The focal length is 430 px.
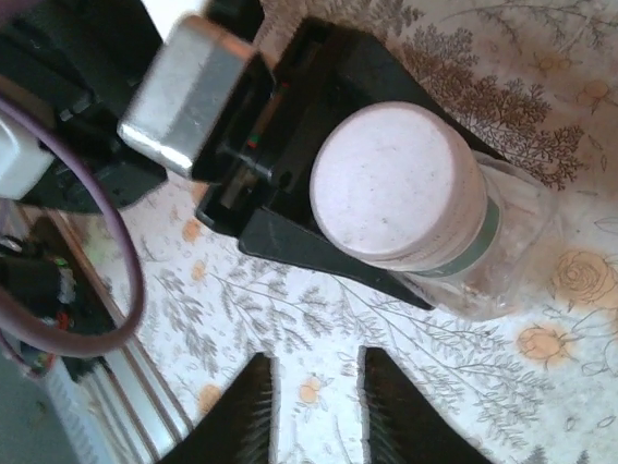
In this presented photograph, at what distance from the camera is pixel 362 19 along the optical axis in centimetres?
30.5

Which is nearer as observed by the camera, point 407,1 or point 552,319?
point 552,319

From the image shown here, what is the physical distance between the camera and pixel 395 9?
0.292m

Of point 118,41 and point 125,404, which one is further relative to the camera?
point 125,404

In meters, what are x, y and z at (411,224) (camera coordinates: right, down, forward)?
(0.023, -0.002, 0.094)

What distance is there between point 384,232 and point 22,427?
1.732 ft

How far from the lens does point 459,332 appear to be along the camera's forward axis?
239mm

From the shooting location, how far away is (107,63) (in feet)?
0.569

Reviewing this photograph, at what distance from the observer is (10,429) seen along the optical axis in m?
0.466

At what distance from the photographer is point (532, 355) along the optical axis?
0.218m

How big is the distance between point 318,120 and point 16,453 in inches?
19.96

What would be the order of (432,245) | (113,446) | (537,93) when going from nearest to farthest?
(432,245) → (537,93) → (113,446)

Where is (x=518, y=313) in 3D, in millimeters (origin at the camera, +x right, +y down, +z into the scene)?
(111, 43, 224)

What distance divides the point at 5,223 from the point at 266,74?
21.66 inches

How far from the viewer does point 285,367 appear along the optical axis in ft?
0.971

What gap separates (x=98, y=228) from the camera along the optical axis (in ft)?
1.449

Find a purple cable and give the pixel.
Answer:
(97,343)

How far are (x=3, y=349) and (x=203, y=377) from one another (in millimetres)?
309

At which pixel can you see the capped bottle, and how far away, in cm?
(396, 196), 9.6 cm
